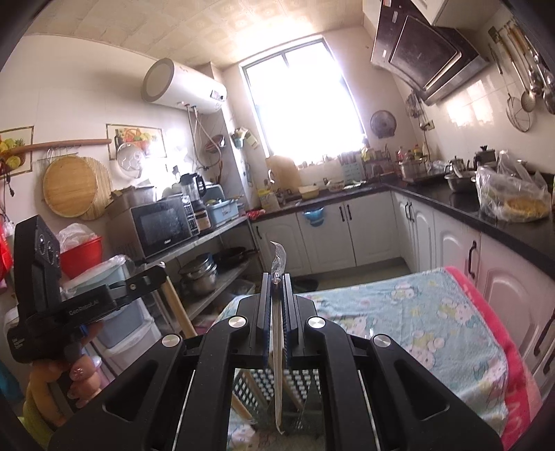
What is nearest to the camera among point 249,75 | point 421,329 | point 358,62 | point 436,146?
point 421,329

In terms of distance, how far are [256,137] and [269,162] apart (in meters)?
0.356

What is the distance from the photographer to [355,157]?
202.2 cm

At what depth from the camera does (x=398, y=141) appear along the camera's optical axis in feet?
5.886

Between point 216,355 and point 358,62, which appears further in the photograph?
point 358,62

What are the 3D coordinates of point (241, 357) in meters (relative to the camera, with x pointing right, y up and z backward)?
(-0.013, -0.048, -0.068)

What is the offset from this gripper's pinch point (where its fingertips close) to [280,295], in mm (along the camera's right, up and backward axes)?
(2, 1, 20)

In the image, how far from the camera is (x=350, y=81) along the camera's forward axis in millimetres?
1833

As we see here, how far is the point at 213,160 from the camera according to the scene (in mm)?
2062

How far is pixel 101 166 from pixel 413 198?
183.8 centimetres

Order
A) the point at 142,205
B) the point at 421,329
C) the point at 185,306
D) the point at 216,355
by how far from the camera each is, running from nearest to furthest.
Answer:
the point at 216,355 → the point at 421,329 → the point at 142,205 → the point at 185,306

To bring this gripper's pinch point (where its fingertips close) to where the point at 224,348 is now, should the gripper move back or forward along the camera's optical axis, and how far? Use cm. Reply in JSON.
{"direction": "back", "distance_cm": 6.4}

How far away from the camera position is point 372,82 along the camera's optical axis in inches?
68.51

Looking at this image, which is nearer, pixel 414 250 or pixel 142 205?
pixel 142 205

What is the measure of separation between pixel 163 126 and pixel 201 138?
0.452 m

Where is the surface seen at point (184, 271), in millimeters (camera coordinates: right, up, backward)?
(-579, -271, -1253)

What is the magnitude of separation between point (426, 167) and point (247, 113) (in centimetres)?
198.3

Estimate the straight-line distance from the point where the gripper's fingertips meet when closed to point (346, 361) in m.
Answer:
0.076

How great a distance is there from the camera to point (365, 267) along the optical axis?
1.776m

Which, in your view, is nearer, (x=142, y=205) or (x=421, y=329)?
(x=421, y=329)

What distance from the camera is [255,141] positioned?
2290 mm

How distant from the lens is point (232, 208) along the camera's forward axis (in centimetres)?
182.2

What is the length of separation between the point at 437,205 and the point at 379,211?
951 millimetres

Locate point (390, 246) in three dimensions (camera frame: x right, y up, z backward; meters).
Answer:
(0.974, -0.157, -1.629)

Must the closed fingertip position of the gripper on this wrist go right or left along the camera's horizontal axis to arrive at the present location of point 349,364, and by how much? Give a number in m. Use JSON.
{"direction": "right", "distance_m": 0.022}

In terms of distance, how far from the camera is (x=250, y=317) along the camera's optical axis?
86mm

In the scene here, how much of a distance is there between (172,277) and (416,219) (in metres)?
1.632
